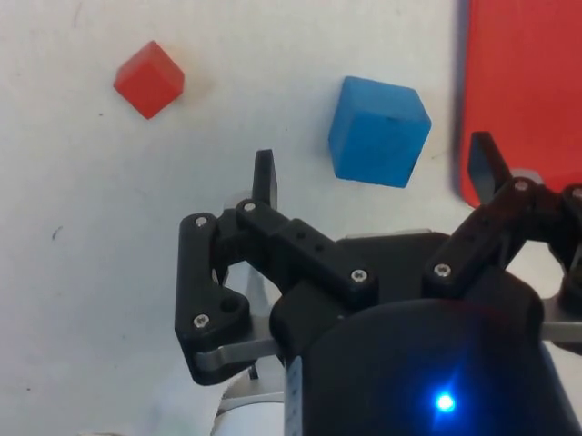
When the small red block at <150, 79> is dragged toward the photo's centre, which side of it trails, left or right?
Left
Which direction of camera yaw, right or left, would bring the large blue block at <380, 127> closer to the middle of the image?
Right
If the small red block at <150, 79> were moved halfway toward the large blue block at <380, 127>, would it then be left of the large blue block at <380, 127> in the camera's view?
Yes
